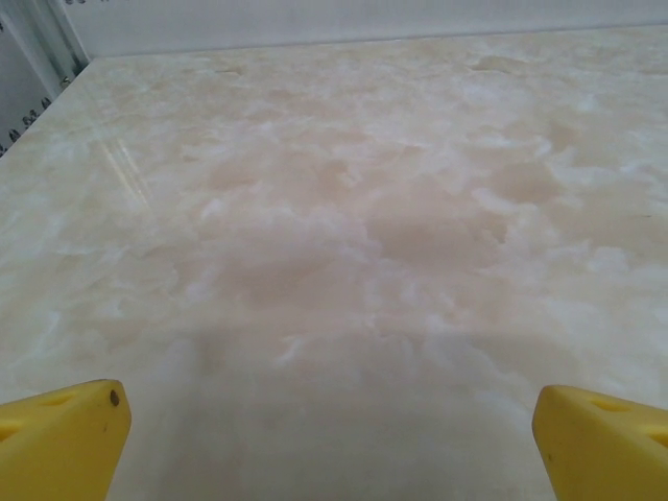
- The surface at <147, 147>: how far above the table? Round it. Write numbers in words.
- Zero centimetres.
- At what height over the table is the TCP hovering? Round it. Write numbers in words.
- Six centimetres.
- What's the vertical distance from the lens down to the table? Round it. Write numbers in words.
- Sixteen centimetres.
